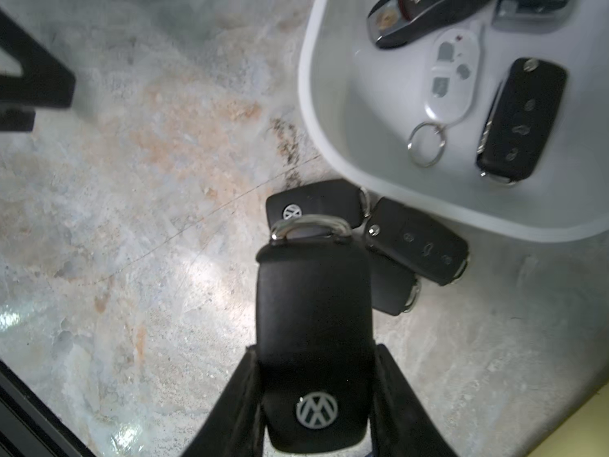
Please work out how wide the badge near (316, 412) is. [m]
About 0.012 metres.
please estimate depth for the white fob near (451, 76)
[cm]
About 17.7 centimetres.
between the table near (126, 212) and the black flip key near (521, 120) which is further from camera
The table.
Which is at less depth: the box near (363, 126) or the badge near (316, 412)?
The badge.
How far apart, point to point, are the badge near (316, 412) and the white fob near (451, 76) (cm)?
About 19.7 centimetres.
